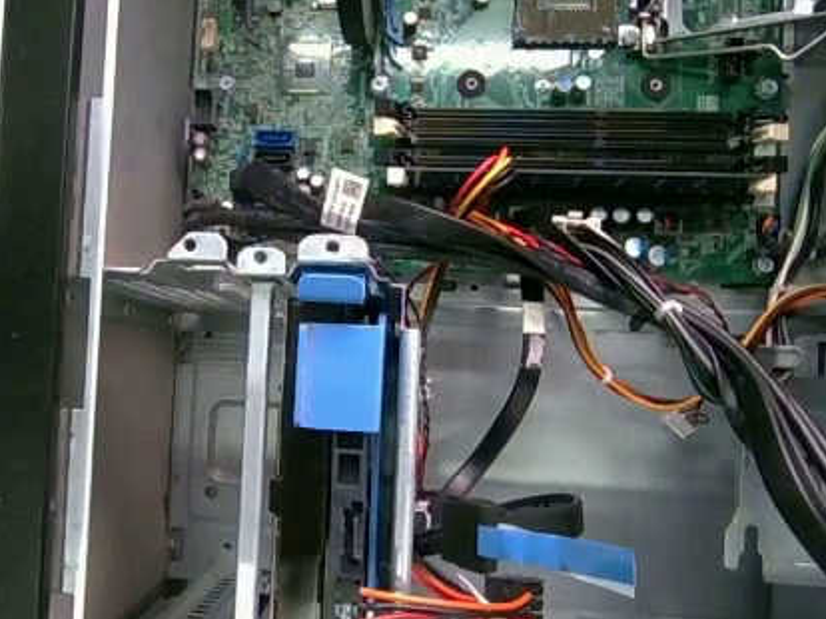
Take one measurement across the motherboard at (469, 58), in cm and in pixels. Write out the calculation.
Actual span: about 24.4 cm
Edges: (197, 48), (783, 70)
Span in the image = sqrt((783 - 197)^2 + (70 - 48)^2) = 586 px
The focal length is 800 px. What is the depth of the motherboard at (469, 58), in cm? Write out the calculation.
Depth = focal length * actual span / span in the image = 800 * 24.4 / 586 = 33.3 cm
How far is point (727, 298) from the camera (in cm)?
32.4
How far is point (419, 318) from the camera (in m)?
0.284
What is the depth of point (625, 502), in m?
0.336
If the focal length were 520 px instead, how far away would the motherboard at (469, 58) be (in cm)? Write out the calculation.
Depth = focal length * actual span / span in the image = 520 * 24.4 / 586 = 21.7 cm
